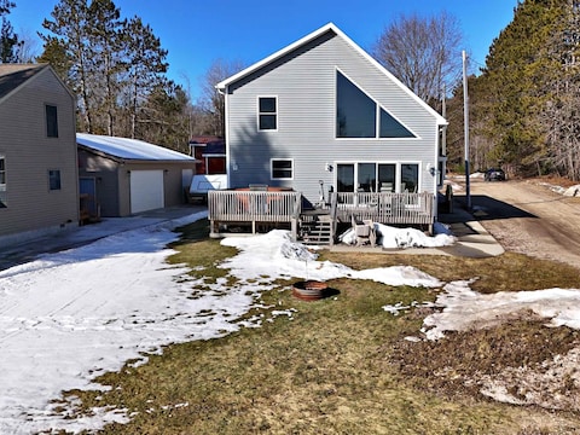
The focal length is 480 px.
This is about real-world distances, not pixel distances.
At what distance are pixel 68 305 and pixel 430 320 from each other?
22.3 feet

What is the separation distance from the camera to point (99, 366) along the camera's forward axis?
6705mm

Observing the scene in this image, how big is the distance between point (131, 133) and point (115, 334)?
37004 millimetres

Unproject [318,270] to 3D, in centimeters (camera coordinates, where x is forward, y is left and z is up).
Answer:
(1214, -73, -134)

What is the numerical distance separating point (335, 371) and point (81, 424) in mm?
3038

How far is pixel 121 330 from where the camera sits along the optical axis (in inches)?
318

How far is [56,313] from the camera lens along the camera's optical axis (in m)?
8.95

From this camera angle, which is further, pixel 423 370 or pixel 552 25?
pixel 552 25

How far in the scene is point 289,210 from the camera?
1635 cm

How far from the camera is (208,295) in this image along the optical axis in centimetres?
1008

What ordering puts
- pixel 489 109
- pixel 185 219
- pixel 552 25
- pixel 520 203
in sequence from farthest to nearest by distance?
pixel 489 109, pixel 552 25, pixel 520 203, pixel 185 219

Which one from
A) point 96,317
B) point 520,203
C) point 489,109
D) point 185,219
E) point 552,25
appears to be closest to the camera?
point 96,317

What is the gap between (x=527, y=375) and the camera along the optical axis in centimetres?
573

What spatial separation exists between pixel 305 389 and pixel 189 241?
11460mm

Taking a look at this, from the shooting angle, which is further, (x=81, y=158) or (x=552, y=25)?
(x=552, y=25)

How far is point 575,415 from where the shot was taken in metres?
4.89

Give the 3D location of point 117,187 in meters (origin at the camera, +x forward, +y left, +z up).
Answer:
(22.78, 7.92, 1.37)

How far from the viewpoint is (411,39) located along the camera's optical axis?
4156 cm

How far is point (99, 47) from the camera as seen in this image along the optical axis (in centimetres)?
3789

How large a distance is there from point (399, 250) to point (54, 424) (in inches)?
431

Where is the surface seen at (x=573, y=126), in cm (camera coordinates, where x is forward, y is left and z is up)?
(3457, -2144, 692)

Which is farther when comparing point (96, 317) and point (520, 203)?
point (520, 203)

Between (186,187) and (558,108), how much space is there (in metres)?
29.0
